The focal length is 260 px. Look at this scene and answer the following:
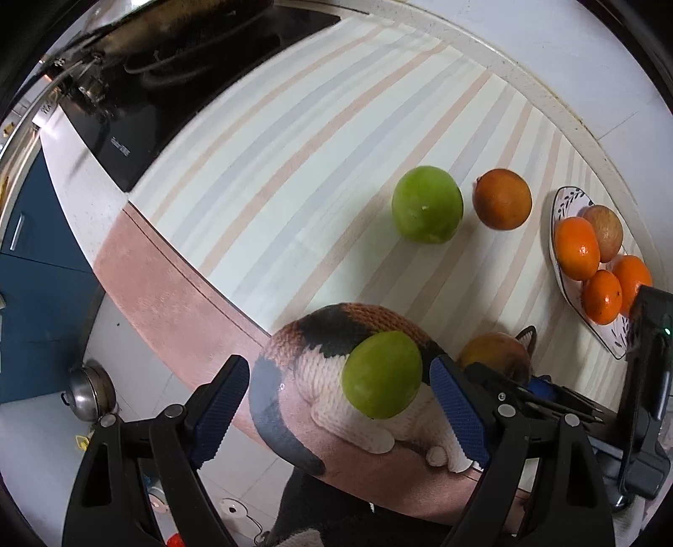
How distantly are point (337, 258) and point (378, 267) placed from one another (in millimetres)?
33

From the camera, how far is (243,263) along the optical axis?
7.88 inches

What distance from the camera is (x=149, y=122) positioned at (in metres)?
0.21

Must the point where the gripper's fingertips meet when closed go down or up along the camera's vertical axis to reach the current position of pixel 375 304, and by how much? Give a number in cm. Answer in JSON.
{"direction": "up", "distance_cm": 2.0}

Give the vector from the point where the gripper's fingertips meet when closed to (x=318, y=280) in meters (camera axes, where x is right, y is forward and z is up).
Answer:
(-0.016, 0.071, 0.039)

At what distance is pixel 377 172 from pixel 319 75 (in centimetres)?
15.1

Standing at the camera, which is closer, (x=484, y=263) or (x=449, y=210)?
(x=449, y=210)

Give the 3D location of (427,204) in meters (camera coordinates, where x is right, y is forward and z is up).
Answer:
(0.060, 0.160, 0.054)

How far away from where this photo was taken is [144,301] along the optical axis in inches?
7.61

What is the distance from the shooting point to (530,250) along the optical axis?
0.21 metres

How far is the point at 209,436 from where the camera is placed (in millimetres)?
69

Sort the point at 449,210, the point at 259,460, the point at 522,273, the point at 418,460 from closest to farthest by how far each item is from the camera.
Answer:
the point at 449,210 → the point at 418,460 → the point at 522,273 → the point at 259,460

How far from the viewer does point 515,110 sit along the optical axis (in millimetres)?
233

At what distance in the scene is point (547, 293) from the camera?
20.8 centimetres

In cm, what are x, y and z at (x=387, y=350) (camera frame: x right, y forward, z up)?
(3.1, 15.7, -4.1)

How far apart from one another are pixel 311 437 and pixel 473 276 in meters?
0.20

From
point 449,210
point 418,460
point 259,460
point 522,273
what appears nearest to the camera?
point 449,210

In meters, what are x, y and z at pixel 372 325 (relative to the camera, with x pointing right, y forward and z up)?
(0.027, 0.199, -0.031)

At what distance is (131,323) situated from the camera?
191 millimetres

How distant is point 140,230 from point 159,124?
0.14m

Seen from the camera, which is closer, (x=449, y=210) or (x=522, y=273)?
(x=449, y=210)

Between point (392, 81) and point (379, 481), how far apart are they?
0.42 meters

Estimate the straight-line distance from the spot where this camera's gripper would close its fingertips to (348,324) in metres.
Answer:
0.07

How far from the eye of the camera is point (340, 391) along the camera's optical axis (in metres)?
0.19

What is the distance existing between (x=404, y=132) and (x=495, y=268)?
6.25 inches

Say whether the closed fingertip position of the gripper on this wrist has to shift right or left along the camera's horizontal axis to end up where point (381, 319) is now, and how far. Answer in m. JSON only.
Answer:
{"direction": "right", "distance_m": 0.034}

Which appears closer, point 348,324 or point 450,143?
point 348,324
